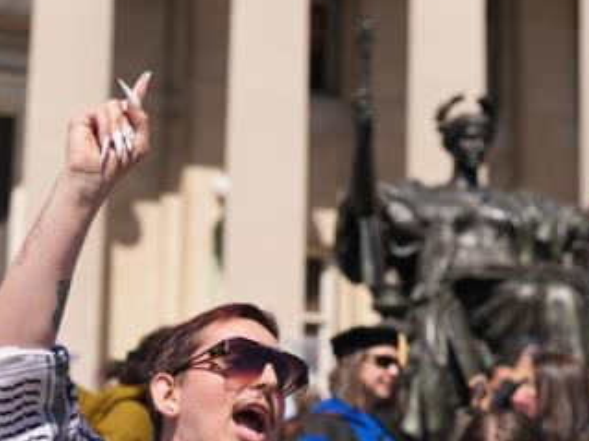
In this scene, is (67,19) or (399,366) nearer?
(399,366)

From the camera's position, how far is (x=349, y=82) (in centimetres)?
2623

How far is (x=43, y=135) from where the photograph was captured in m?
20.6

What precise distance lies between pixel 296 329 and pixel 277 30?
4423mm

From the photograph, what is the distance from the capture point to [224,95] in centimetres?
2526

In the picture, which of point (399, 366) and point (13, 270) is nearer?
point (13, 270)

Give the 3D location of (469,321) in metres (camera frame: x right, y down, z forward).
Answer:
(1.13, 0.66, 9.95)

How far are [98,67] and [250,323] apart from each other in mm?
18380

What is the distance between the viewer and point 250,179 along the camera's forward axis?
2122cm

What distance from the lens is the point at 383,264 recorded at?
33.7ft

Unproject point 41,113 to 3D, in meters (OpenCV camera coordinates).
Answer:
(-3.38, -1.43, 20.56)

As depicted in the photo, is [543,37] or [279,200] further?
[543,37]

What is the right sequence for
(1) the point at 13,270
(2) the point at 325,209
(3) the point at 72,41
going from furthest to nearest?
1. (2) the point at 325,209
2. (3) the point at 72,41
3. (1) the point at 13,270

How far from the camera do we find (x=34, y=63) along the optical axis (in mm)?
20821

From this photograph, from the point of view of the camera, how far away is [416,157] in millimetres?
22200

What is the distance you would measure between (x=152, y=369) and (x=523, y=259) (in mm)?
7807

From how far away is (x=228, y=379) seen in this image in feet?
9.26

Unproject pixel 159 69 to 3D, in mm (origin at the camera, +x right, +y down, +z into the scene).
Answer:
(-2205, -2476, 25174)

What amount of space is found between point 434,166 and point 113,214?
530 cm

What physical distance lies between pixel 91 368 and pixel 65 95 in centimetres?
373

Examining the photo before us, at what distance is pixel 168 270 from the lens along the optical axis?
24425 mm

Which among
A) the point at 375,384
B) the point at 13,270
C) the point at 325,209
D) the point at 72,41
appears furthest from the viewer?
the point at 325,209

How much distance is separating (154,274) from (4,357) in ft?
72.1
